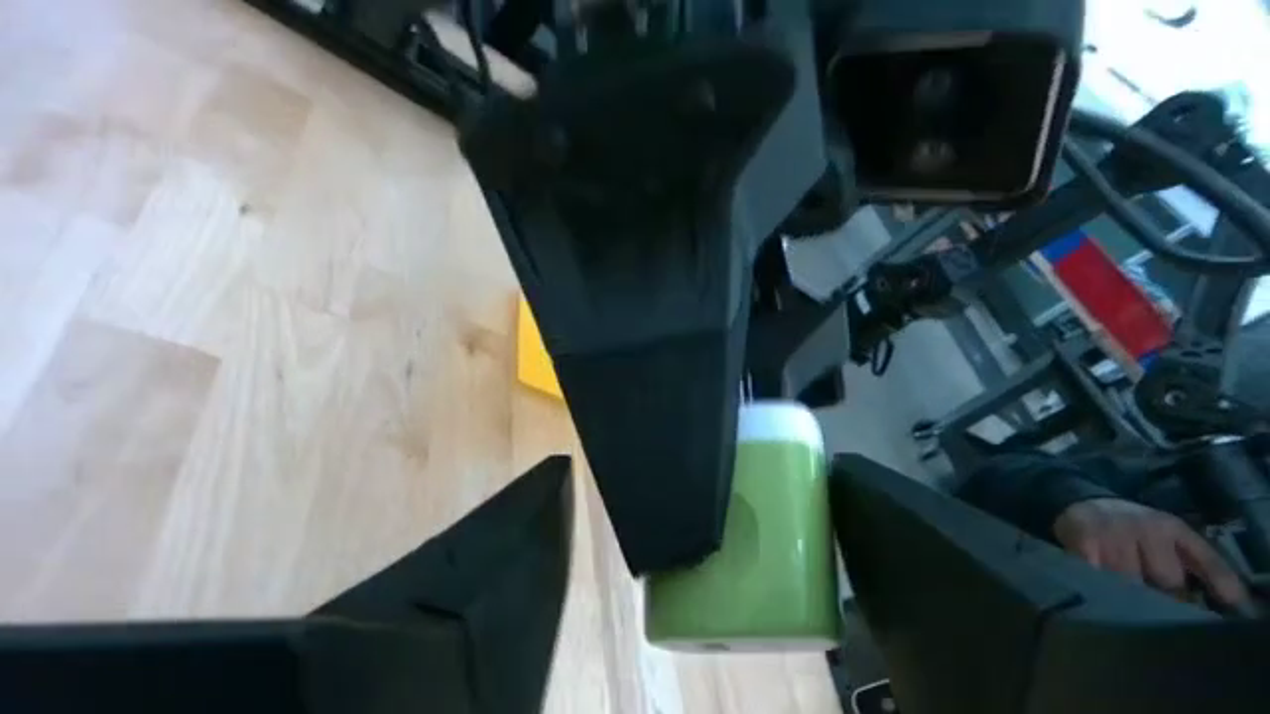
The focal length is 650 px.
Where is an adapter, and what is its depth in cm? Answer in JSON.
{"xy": [764, 526], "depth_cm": 9.3}
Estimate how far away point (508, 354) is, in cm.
37.9
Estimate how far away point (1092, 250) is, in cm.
290.1
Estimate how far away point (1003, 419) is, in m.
2.902
